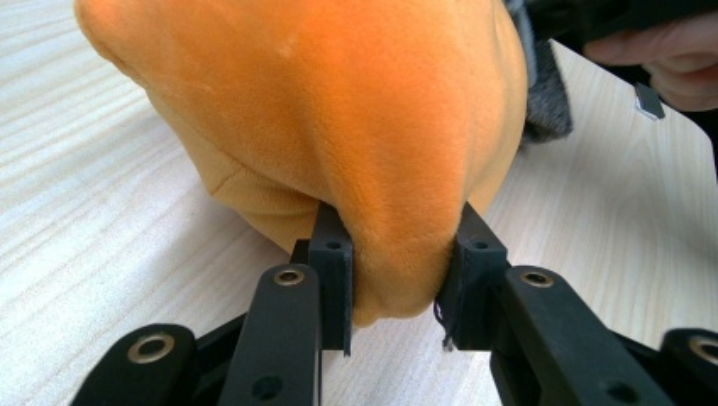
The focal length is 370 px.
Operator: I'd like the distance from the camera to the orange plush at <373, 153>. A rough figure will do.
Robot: 7 cm
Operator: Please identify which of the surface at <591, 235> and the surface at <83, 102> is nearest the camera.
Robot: the surface at <83, 102>
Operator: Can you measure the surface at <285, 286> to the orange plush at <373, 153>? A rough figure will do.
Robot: 3 cm
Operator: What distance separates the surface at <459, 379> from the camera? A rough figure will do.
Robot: 14 cm
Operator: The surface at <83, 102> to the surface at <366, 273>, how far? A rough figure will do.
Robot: 16 cm
